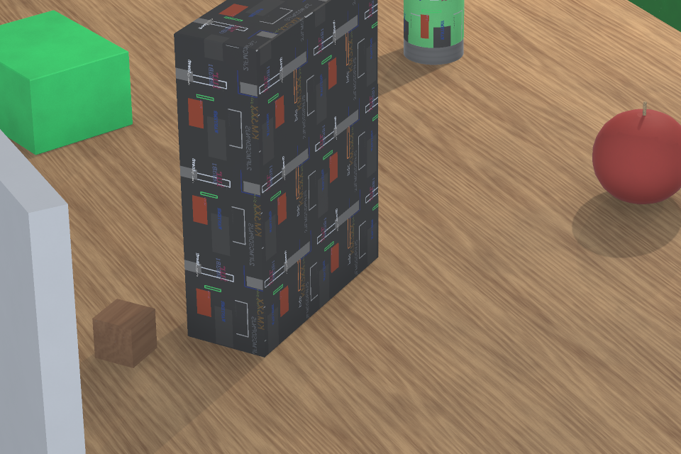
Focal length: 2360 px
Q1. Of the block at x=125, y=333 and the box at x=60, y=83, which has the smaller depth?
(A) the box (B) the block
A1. B

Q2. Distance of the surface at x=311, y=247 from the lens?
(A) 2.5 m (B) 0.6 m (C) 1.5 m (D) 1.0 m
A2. C

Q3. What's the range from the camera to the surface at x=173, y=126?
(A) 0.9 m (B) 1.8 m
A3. B

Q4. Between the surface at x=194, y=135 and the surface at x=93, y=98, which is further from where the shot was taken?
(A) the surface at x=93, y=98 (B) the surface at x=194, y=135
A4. A

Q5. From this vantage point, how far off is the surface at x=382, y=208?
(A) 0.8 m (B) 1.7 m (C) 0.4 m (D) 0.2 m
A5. B

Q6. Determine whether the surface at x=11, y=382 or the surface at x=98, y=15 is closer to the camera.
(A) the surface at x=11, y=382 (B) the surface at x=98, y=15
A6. A

